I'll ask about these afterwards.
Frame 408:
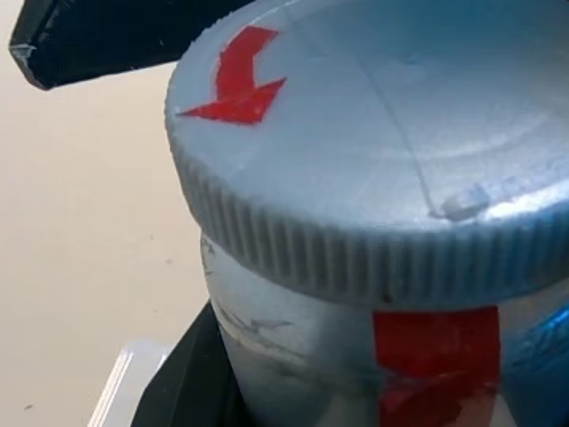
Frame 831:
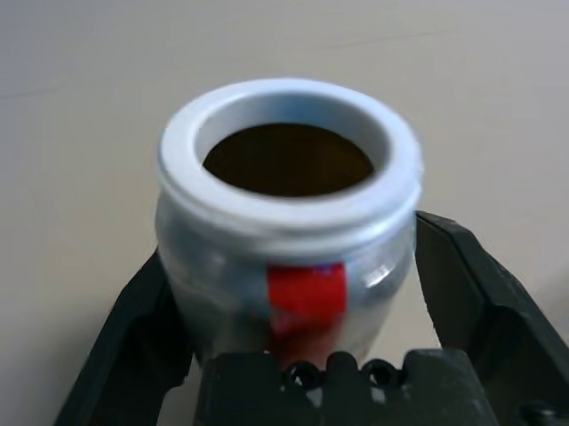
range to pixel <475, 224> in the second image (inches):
8.1
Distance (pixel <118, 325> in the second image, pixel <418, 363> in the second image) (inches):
2.4
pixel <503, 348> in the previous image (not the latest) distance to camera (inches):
2.7
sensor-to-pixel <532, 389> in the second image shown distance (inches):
2.7
